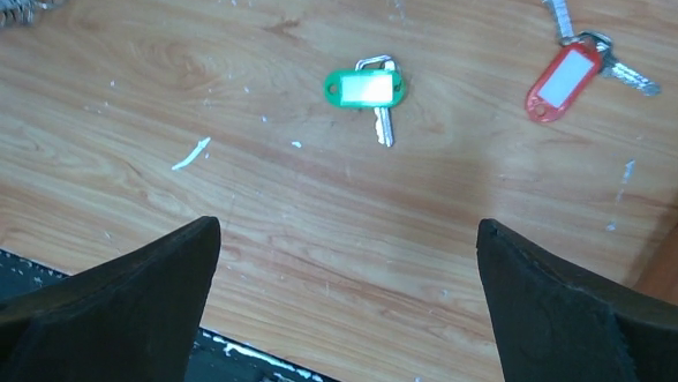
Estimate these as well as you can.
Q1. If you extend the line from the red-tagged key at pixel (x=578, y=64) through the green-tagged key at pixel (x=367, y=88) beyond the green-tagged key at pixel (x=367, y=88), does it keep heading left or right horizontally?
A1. left

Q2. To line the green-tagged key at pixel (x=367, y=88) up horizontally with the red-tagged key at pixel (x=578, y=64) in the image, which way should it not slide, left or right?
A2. left

